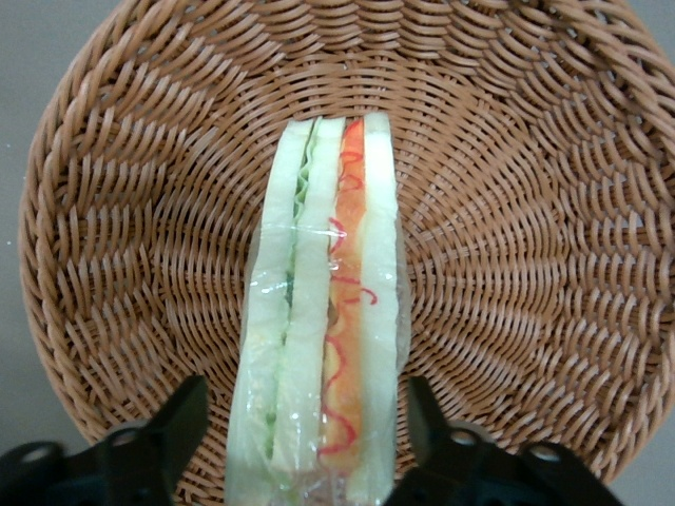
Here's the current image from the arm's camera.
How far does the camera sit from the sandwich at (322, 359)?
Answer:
12.4 cm
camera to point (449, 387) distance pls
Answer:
22.8 cm
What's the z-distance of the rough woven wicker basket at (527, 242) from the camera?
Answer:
20.5 cm
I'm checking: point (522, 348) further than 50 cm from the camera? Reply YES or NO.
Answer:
NO
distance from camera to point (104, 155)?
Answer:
17.6 cm
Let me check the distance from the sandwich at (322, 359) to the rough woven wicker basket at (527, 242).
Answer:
13.4 cm
